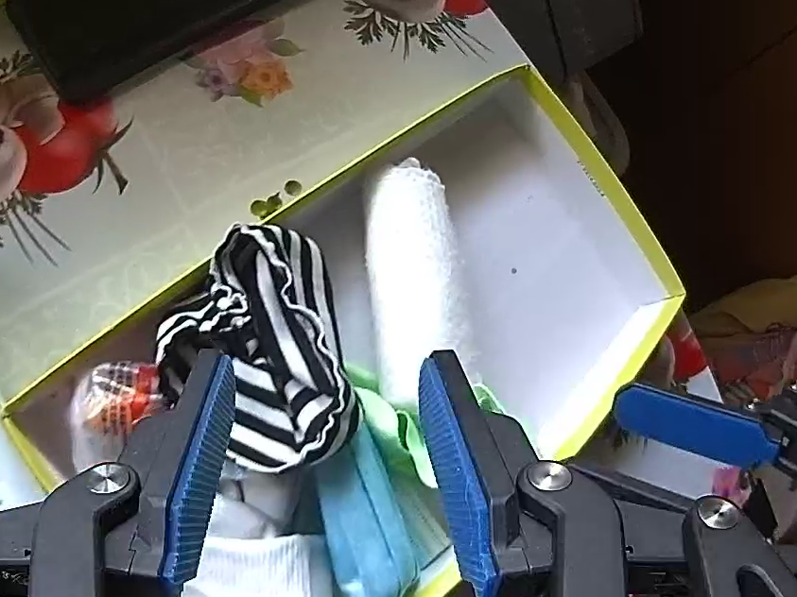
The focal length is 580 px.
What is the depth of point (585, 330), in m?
0.274
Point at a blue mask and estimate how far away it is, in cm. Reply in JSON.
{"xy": [369, 531], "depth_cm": 18.2}
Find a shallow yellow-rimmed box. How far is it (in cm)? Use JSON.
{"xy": [610, 191], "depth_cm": 27.5}
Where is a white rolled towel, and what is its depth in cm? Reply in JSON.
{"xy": [411, 276], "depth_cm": 22.5}
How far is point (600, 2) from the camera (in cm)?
61.1
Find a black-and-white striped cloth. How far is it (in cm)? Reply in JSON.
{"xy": [269, 342], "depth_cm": 18.8}
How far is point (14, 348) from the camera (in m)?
0.203
